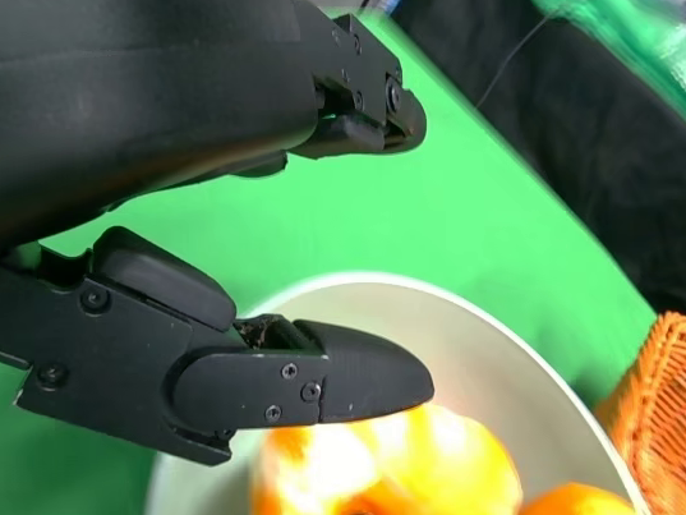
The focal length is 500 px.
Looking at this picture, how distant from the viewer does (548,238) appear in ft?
1.59

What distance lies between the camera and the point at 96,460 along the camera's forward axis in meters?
0.22

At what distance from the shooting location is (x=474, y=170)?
1.640ft

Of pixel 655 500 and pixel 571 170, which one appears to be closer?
pixel 655 500

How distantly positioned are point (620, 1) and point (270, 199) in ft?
2.49

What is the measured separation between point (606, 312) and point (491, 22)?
0.56 meters

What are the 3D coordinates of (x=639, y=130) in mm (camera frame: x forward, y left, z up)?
(724, -421, 179)

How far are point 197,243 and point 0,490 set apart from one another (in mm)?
160

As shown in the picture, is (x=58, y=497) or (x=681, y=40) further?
(x=681, y=40)

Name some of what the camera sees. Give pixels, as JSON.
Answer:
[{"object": "ring bread", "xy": [385, 502]}, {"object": "bowl", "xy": [486, 349]}]

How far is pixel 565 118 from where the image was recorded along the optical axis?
77.9 centimetres

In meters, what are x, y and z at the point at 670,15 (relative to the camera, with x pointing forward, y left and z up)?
(0.846, -0.538, 0.397)

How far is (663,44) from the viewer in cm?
76.5

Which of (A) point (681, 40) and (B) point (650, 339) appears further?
(A) point (681, 40)

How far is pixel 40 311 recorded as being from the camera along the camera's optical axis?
2.53 inches

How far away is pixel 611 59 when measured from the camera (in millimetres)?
711

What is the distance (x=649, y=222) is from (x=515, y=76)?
303mm

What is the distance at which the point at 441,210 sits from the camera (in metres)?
0.44
